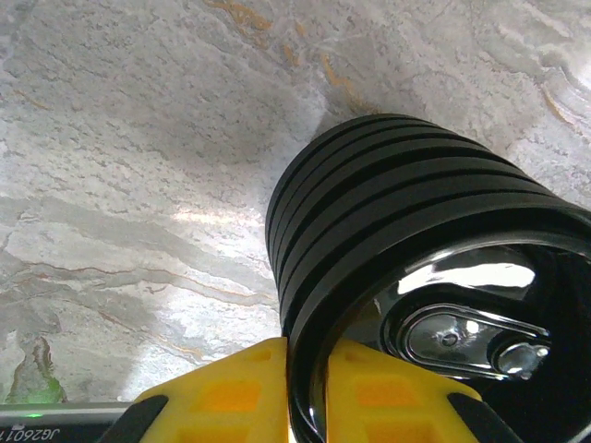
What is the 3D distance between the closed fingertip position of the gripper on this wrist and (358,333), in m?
0.017

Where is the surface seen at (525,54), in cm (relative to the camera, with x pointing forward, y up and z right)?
(14.9, 7.0, 9.4)

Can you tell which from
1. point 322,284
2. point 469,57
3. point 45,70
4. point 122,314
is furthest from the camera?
point 122,314

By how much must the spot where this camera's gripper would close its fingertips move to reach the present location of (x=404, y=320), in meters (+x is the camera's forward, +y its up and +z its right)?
(0.006, 0.008, 0.027)

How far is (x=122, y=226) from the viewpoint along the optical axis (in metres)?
0.151

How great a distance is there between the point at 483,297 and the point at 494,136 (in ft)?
0.310

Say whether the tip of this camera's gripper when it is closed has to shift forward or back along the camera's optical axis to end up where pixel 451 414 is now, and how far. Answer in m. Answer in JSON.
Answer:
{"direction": "back", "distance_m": 0.037}

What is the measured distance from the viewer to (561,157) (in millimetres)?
173

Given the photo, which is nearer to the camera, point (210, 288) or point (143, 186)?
point (143, 186)

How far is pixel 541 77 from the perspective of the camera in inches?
6.09

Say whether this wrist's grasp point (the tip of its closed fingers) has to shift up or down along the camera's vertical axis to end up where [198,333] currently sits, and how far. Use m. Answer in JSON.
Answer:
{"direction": "down", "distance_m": 0.021}

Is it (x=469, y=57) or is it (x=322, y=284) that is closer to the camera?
(x=322, y=284)

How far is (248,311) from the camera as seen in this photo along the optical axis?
0.590ft

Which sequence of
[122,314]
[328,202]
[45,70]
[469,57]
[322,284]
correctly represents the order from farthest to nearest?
[122,314] > [469,57] > [45,70] > [328,202] > [322,284]

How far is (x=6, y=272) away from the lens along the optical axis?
5.97 inches

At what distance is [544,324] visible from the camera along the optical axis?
0.331 ft

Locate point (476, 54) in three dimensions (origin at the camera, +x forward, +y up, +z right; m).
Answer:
(0.146, 0.068, 0.072)

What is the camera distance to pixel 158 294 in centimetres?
16.8

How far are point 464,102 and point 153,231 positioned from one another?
14.4 centimetres

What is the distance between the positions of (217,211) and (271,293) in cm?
5.0

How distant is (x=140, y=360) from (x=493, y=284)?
0.166 m

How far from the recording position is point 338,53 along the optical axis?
0.451ft

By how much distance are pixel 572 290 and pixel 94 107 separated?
0.161 meters

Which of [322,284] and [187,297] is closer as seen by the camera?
[322,284]

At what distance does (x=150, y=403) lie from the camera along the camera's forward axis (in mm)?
61

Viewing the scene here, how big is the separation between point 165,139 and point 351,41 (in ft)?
0.263

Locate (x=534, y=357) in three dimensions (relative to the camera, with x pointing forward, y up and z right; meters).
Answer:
(0.104, -0.039, 0.068)
